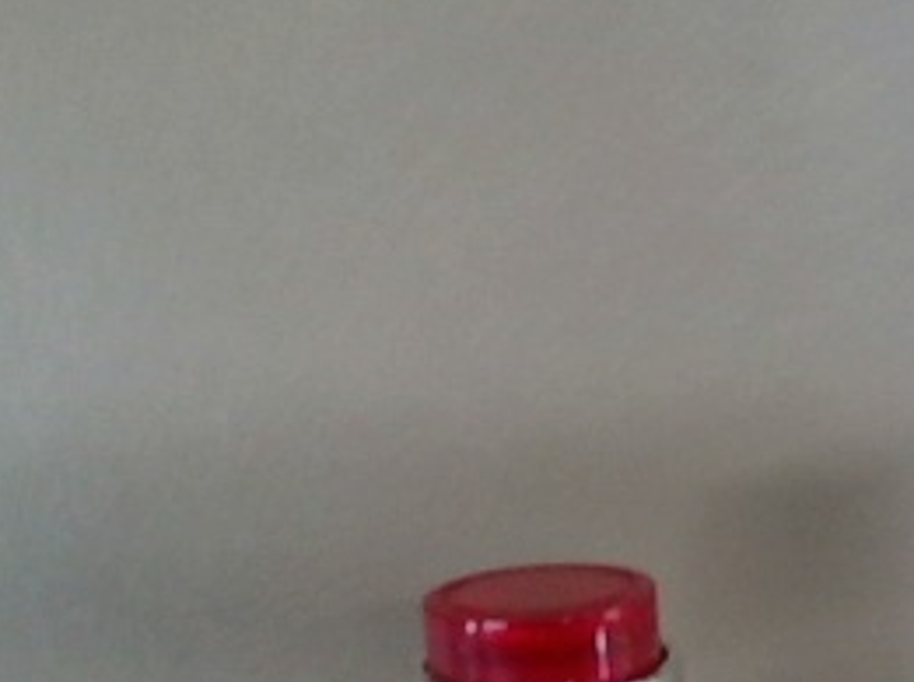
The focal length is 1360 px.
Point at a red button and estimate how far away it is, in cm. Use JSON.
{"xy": [513, 627], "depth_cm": 13.1}
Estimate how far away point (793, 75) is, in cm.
17.7
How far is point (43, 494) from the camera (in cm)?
19.0
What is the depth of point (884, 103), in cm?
17.7
